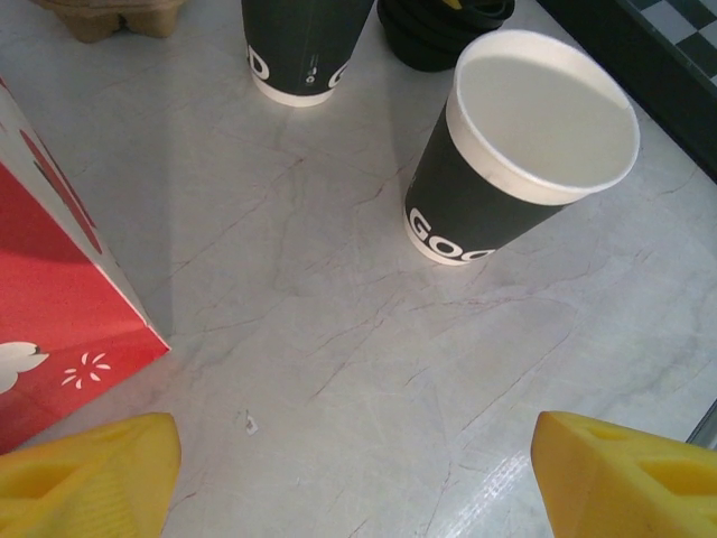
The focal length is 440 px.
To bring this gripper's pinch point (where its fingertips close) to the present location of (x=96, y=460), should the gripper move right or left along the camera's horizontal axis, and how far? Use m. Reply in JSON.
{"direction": "left", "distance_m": 0.042}

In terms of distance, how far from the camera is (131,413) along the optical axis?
20.5 cm

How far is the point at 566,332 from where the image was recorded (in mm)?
275

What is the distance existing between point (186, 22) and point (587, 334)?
0.340 metres

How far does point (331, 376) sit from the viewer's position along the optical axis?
0.232 meters

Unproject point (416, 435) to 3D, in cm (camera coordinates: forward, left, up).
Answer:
(23.1, -3.4, -8.7)

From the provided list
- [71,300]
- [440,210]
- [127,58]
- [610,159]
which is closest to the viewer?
[71,300]

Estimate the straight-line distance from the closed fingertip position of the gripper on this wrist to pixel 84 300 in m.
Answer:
0.096

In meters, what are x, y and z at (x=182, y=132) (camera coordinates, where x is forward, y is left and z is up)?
(0.268, 0.104, 0.084)

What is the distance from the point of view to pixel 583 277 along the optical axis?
29.5 centimetres

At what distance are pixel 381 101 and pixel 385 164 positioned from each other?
0.054 metres

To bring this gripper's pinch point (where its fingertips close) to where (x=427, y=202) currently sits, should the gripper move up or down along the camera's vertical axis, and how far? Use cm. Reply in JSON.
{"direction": "up", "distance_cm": 7.1}

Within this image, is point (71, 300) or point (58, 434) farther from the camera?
point (58, 434)

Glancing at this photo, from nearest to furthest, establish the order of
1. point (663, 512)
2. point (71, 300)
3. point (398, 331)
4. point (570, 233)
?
point (663, 512), point (71, 300), point (398, 331), point (570, 233)

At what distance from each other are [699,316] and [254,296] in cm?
30.4

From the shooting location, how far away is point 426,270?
27.0 centimetres

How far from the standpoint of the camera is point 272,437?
0.704 ft

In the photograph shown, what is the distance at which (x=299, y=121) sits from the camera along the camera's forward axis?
0.291m

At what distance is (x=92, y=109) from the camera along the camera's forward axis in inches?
10.25

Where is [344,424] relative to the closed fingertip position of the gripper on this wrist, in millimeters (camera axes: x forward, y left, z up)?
(132, 5, -43)

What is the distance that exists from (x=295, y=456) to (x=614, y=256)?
0.254 m

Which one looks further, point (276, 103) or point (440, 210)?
point (276, 103)

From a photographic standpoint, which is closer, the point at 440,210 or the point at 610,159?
the point at 610,159

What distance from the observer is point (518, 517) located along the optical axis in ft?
0.741

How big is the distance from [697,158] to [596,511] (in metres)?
0.410

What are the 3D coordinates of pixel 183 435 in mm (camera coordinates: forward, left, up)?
(206, 80, -78)
